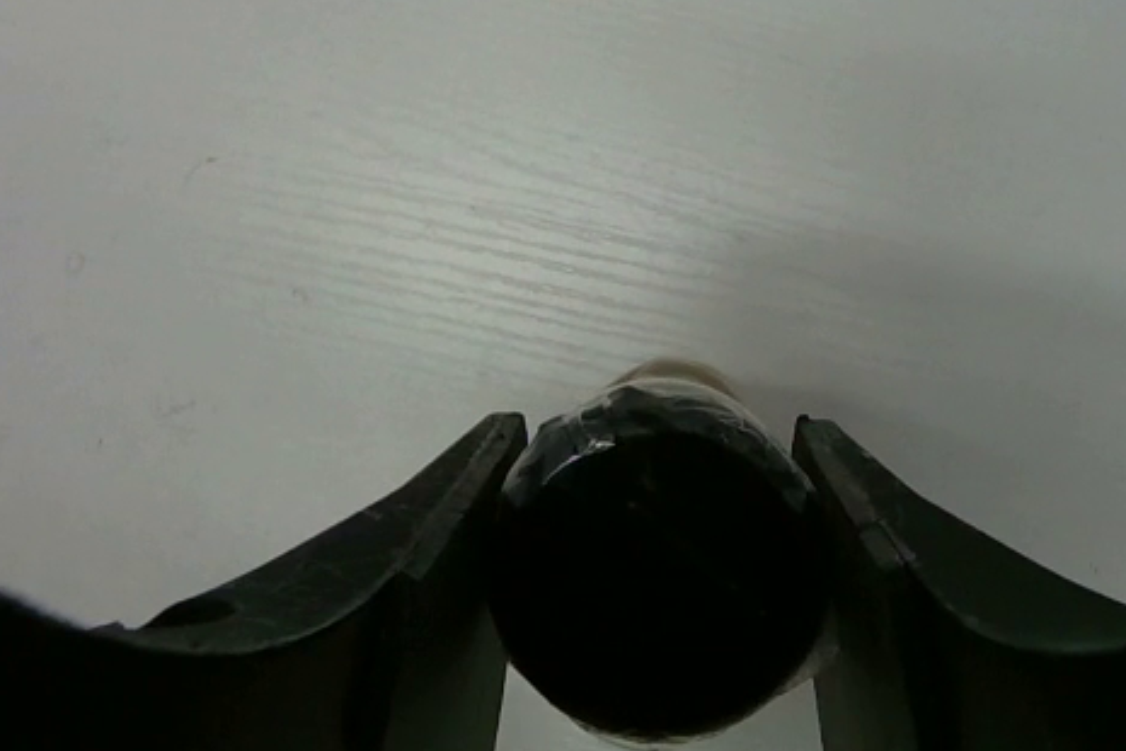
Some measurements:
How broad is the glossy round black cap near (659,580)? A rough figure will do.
4 cm
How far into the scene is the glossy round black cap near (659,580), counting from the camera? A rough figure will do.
11 cm
